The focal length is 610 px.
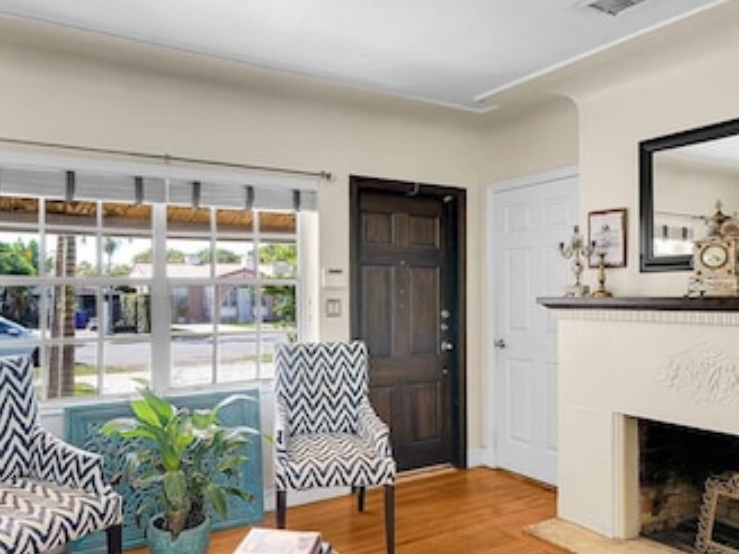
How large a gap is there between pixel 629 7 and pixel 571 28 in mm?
255

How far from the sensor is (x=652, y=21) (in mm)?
2788

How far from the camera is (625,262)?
3360 millimetres

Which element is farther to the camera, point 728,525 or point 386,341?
point 386,341

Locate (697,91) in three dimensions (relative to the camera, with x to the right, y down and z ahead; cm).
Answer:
(152, -86, 306)

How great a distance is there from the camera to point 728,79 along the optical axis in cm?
294

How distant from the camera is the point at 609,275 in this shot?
346 centimetres

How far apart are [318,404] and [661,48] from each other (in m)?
2.44

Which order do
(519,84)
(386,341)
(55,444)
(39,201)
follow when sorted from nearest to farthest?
(55,444), (39,201), (519,84), (386,341)

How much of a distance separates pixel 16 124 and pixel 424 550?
113 inches

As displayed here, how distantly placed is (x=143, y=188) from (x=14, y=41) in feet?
2.85

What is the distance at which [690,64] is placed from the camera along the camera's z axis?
3.09 meters

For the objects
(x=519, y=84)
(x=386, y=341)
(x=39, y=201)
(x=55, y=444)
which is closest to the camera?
(x=55, y=444)

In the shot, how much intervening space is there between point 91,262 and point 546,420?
297 cm

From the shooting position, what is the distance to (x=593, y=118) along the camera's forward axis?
139 inches

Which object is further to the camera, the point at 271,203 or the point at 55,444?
the point at 271,203

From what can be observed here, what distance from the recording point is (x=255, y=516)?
3320mm

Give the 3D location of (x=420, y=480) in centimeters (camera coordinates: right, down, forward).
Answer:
(33, 139, 411)

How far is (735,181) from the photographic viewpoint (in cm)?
290

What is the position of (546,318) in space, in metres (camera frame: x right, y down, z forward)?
(1.15, 0.29, 4.12)

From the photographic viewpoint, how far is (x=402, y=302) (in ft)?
13.9

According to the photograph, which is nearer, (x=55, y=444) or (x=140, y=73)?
(x=55, y=444)

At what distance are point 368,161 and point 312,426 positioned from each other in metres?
1.74
